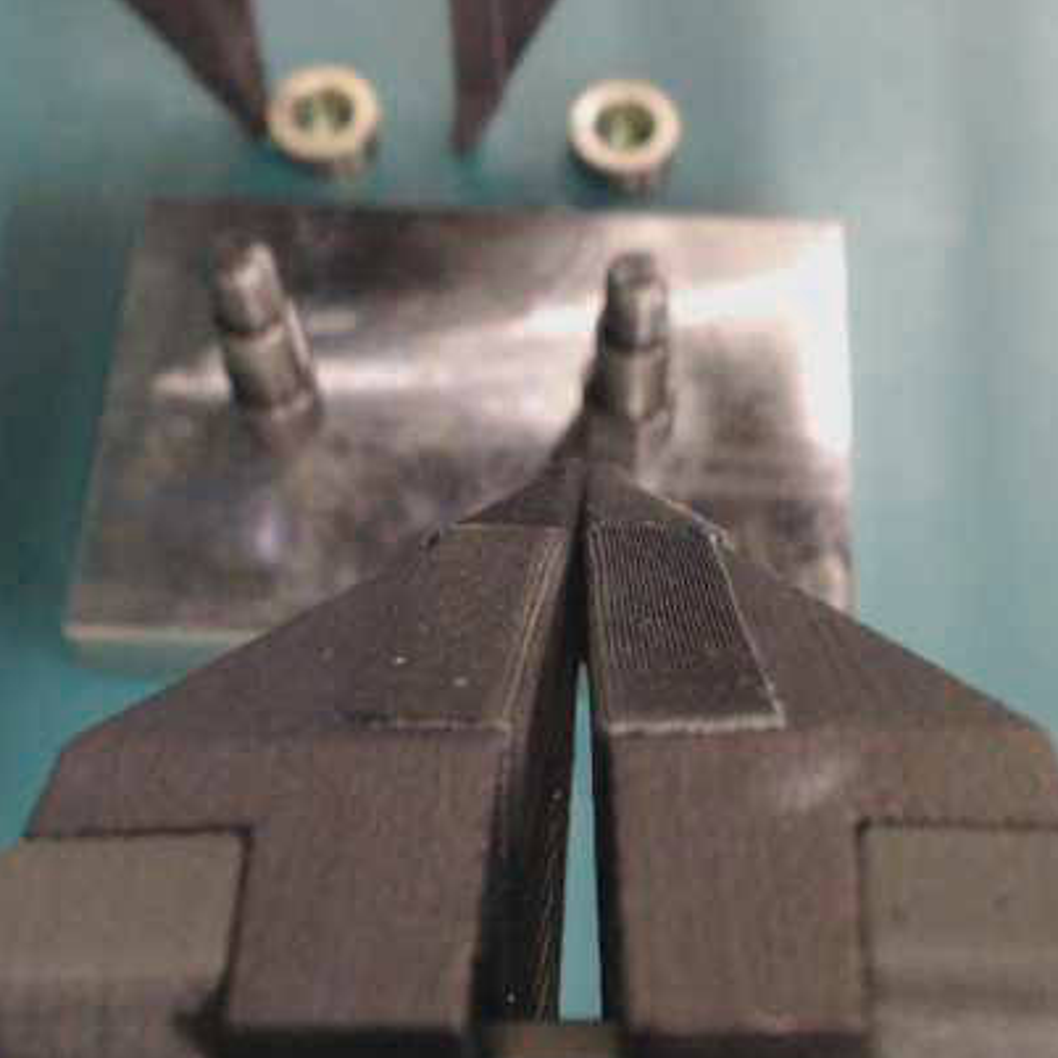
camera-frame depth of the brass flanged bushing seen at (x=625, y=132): 39 centimetres
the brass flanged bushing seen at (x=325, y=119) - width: 3 centimetres
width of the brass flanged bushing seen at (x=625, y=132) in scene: 3 centimetres
